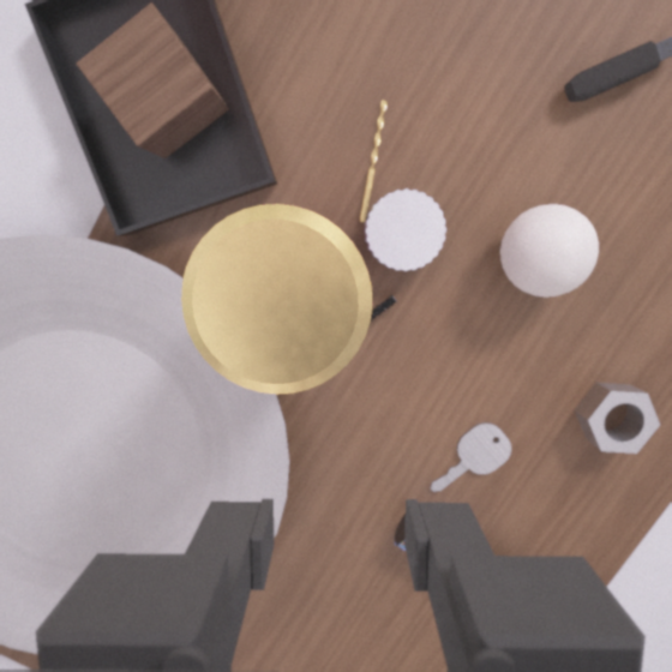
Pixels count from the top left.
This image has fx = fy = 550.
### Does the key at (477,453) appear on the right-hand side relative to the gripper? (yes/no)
Yes.

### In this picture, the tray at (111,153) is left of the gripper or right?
Left.

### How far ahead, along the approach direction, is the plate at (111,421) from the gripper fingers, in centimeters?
Approximately 17.0 cm.

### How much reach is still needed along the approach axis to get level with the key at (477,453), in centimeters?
Approximately 17.5 cm.

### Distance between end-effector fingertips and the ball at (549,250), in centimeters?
Approximately 17.1 cm.

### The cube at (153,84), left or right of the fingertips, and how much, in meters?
Left: 0.076 m.

